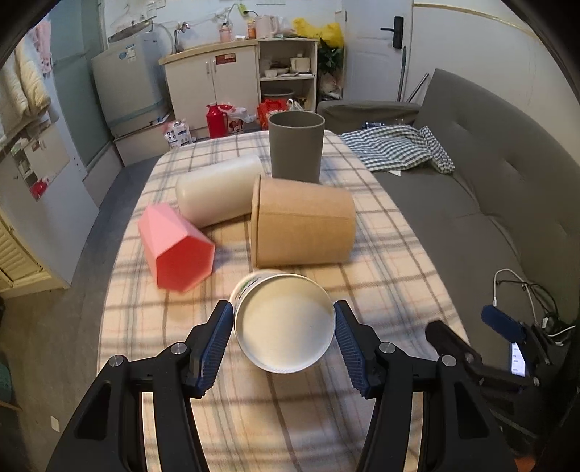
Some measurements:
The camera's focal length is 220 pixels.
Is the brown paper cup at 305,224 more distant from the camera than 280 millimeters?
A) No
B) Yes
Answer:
A
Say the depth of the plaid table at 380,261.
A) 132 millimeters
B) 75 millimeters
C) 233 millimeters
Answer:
C
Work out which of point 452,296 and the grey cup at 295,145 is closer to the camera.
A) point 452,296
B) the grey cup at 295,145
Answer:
B
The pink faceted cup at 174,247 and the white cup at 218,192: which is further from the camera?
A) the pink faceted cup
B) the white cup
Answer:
B
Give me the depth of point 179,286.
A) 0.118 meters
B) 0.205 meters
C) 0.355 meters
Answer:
B
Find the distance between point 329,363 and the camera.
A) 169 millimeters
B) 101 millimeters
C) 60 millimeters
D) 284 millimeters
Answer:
A
